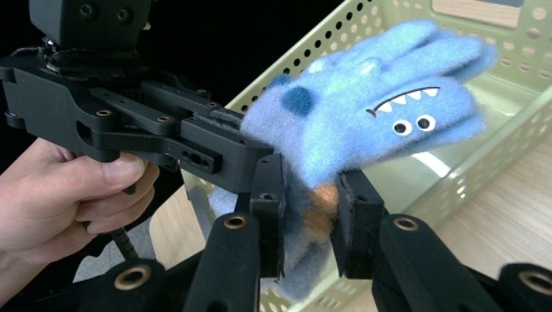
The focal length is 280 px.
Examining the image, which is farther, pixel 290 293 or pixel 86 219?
pixel 86 219

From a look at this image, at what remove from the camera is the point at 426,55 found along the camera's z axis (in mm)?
93

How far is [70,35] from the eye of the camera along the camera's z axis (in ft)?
0.468

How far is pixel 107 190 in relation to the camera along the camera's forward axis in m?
0.141

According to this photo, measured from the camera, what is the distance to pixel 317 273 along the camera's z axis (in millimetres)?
95

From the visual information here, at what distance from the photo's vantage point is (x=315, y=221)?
90 millimetres

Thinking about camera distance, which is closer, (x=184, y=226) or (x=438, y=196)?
(x=438, y=196)

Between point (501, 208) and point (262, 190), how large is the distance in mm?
218

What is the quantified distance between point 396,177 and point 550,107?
114 millimetres

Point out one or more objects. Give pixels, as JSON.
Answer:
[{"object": "basket", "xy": [514, 137]}]

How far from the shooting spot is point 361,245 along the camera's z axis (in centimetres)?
7.4

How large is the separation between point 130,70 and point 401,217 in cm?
16.1

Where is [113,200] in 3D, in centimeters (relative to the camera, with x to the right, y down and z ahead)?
(-9.6, 2.7, 16.7)

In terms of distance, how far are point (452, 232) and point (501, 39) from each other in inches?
6.50

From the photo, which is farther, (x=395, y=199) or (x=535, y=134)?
(x=395, y=199)

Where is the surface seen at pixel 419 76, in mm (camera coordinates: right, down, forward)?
(47, -26, 92)

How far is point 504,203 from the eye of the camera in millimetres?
208

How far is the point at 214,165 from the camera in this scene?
11.9 cm
